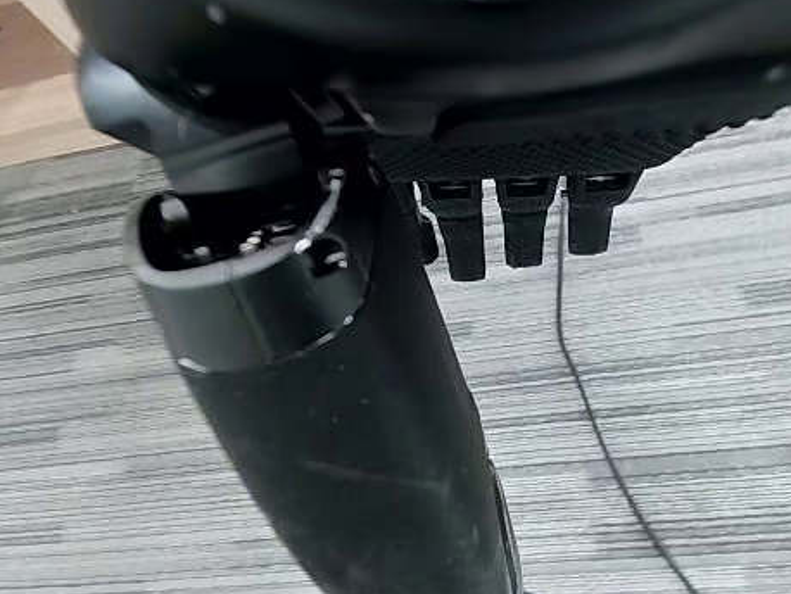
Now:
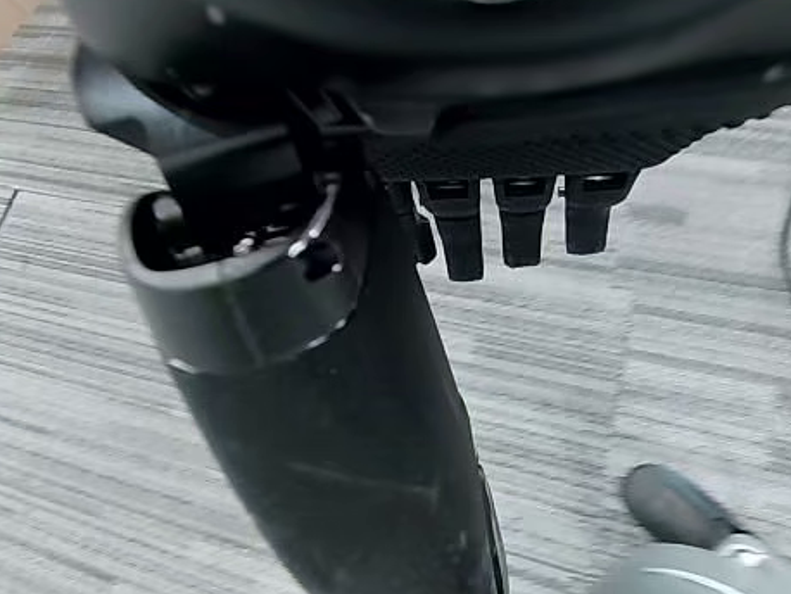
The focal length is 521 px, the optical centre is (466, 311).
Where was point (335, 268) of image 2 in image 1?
on the gripper
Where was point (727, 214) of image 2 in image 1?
[506, 317]
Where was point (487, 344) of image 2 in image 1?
hidden
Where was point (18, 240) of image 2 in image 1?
out of view
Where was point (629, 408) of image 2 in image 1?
hidden
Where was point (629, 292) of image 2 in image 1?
hidden
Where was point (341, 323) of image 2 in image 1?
on the gripper
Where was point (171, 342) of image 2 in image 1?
on the gripper
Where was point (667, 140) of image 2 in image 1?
on the gripper
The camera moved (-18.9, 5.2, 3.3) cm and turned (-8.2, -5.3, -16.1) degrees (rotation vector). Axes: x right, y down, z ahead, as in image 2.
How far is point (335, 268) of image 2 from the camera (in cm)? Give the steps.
In image 1: it moves with the camera, so can't triangulate
Depth ~ 5.5 cm
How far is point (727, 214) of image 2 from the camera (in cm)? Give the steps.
In image 1: (506, 317)
Lens distortion: small
Without the rotation = (506, 317) rotated by (8.2, 5.3, 16.1) degrees = (562, 261)
Disparity in x = 562 - 727 = -165 px
Pixels from centre = 562 - 466 = 96 px
Depth = (focal length * move right - pixels from centre * move ahead) / disparity = (521 * (-18.9) - 96 * 3.3) / (-165) = (-9846.9 - 316.8) / (-165) = -10163.7 / (-165) = 61.6 cm
